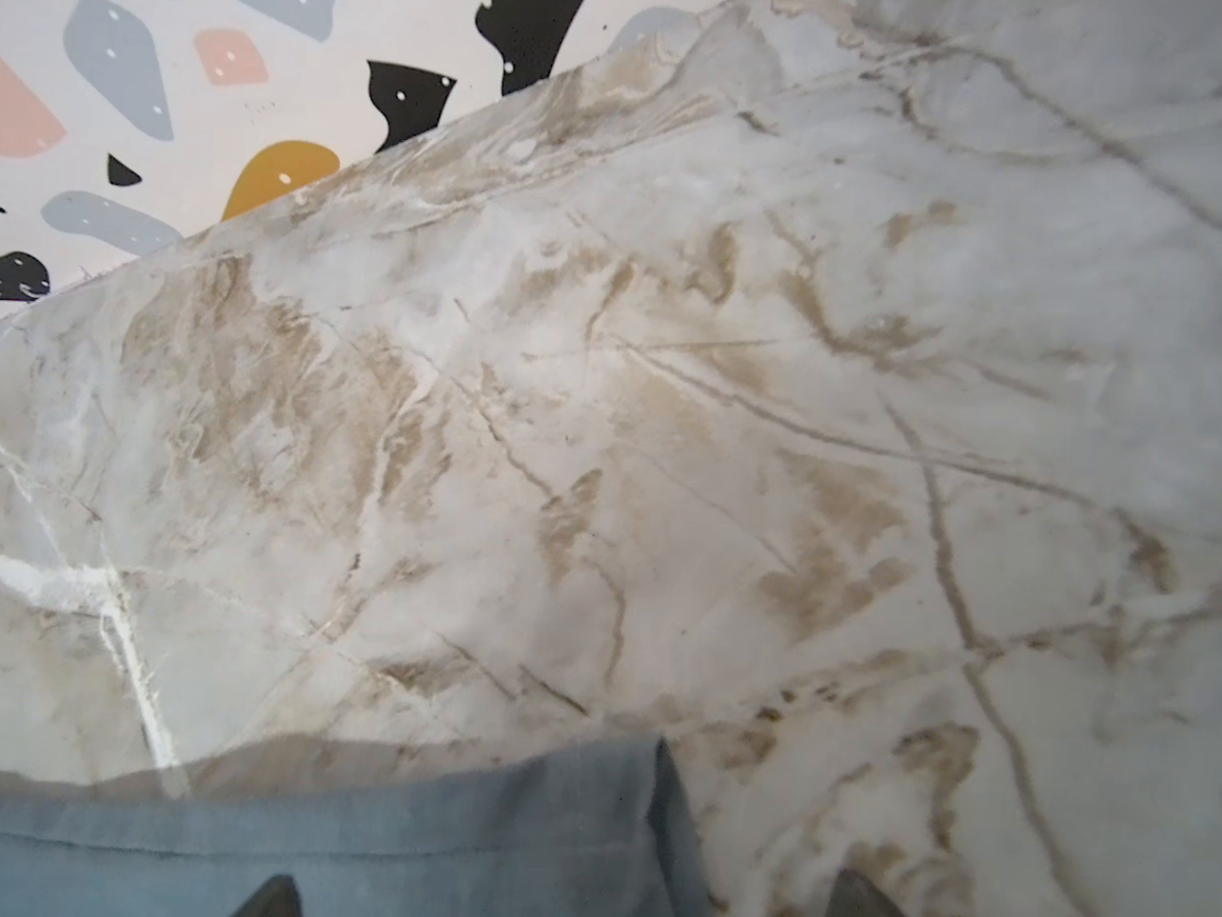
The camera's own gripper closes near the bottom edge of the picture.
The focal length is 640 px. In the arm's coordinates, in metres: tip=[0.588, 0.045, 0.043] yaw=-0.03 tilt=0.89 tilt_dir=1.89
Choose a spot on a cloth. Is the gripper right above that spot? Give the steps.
Cloth: pixel (519, 863)
Where the gripper would land: (598, 893)
Offset right in the image ≈ -0.014 m
Offset up in the image ≈ 0.005 m
Image right, in the arm's axes = (cos(yaw), sin(yaw)) = (cos(-0.03), sin(-0.03)) = (1.000, -0.030)
Image up, in the arm's axes = (-sin(yaw), cos(yaw)) = (0.030, 1.000)
Move = offset right × image right + offset up × image up = -0.014 × (1.000, -0.030) + 0.005 × (0.030, 1.000) = (-0.014, 0.005) m
Goal = tip + move = (0.588, 0.045) + (-0.014, 0.005) = (0.574, 0.050) m
Length of the move = √((-0.014)² + 0.005²) = 0.015 m
Lined up (within 0.02 m)? 0.015 < 0.02, so yes
